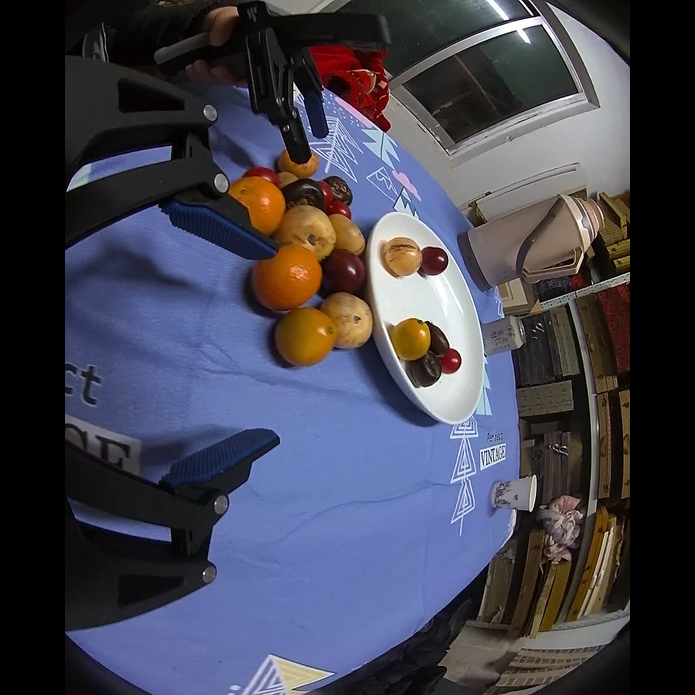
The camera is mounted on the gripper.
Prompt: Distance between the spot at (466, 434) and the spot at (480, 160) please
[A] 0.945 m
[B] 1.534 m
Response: [B]

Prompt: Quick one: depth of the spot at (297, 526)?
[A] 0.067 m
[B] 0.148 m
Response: [B]

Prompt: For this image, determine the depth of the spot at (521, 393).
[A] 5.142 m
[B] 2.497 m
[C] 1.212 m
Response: [C]

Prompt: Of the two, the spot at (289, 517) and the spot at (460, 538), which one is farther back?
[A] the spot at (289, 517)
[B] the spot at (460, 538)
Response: [B]

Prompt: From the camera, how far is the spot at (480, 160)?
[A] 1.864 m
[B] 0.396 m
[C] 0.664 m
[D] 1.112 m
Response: [D]

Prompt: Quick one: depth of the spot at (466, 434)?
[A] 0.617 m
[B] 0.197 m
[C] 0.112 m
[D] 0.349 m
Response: [D]

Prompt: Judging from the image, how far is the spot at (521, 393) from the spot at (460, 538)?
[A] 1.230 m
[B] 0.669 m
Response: [A]

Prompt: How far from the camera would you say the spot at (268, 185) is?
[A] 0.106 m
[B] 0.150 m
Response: [B]

